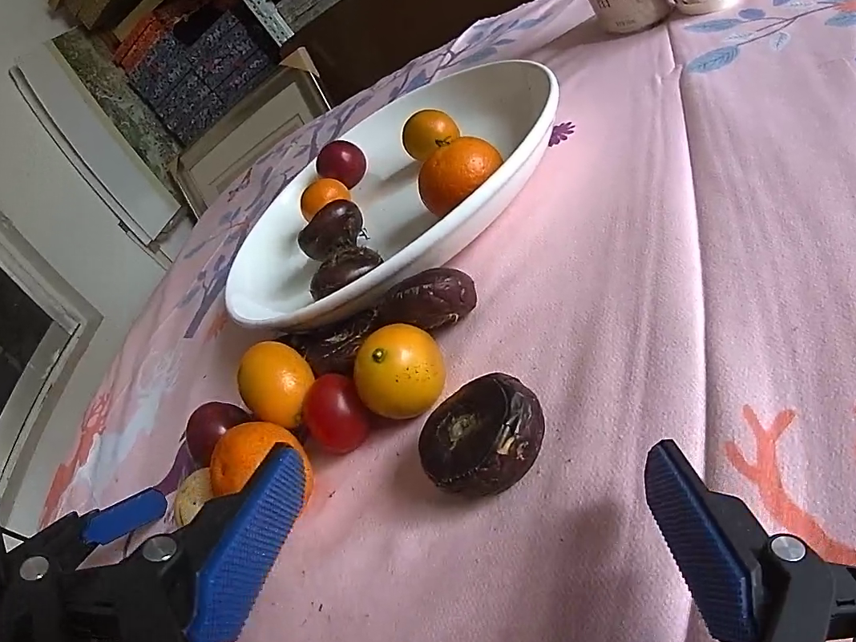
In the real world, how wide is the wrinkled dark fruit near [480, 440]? I'd put it at 4.2 cm.
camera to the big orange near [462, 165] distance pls Depth: 22.6 cm.
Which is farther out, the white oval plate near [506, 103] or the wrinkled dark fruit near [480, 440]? The white oval plate is more distant.
